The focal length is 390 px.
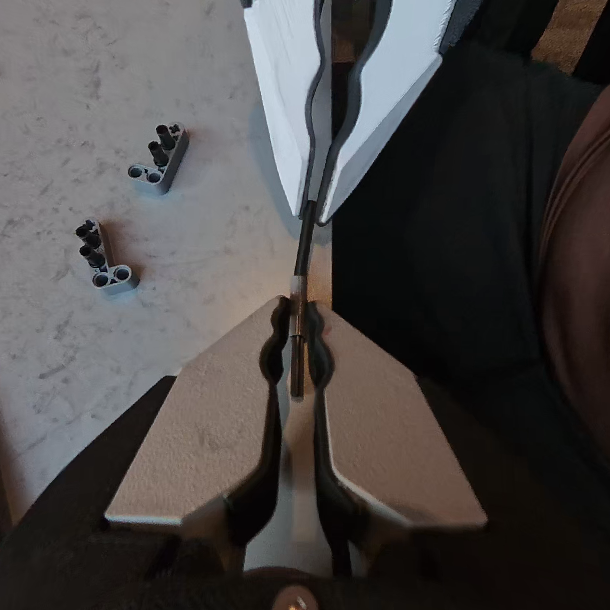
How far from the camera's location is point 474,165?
0.928ft

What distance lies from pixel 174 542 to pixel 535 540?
2.25 inches

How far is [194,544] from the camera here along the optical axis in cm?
5.7

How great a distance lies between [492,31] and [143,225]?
0.79 meters

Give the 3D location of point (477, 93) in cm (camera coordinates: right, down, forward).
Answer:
(12.2, -14.9, 29.6)

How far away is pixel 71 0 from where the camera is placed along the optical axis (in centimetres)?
20.3

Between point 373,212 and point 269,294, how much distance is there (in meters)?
0.16

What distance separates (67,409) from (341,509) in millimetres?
119

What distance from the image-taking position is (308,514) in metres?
0.13

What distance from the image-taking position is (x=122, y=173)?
173mm

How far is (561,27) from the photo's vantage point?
115.6 centimetres

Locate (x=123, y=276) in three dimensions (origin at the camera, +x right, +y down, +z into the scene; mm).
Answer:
(-73, -10, 156)

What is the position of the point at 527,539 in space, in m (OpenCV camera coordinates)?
(0.035, 0.038, 0.059)

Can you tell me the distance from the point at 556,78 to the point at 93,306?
1.168 feet

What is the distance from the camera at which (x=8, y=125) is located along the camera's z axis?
0.586 ft

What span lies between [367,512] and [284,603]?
2.1cm

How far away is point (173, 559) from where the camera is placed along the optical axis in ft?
0.18

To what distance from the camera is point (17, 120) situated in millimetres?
180
